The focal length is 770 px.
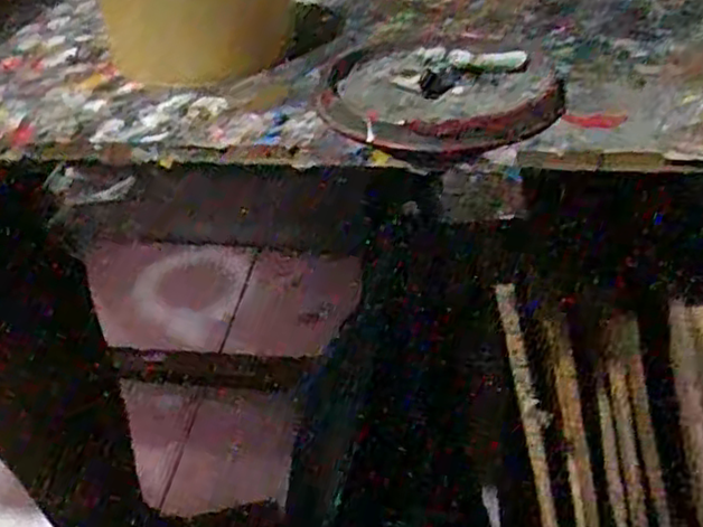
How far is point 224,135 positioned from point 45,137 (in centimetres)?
8.0

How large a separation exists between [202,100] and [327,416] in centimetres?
19.5

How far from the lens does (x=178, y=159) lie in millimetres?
319

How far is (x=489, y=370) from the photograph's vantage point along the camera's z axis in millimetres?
424

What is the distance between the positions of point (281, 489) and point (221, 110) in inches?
9.06

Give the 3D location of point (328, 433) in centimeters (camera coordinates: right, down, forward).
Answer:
(-1.3, 9.6, 44.1)

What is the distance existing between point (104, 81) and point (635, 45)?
9.86 inches

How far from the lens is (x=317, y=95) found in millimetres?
336

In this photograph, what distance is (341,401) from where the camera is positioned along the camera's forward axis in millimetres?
429

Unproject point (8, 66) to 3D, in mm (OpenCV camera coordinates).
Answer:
(-179, -103, 390)

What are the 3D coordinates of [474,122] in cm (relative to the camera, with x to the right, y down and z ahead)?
(4.6, -5.4, 29.8)

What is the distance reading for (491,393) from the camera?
436mm

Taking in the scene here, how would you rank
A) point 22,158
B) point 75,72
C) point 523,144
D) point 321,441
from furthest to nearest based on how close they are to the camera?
point 321,441 → point 75,72 → point 22,158 → point 523,144

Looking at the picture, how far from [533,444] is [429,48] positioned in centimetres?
23.4

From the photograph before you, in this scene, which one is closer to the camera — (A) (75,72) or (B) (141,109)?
(B) (141,109)

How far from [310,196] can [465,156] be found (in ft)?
0.22

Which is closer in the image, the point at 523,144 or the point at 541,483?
the point at 523,144

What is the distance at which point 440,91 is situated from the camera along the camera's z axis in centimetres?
32.6

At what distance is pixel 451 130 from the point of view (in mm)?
297

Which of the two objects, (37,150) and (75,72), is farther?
(75,72)

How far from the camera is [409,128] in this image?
0.974ft

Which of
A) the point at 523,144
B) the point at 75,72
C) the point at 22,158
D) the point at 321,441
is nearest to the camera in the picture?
the point at 523,144

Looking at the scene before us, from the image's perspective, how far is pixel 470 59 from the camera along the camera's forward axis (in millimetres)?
342
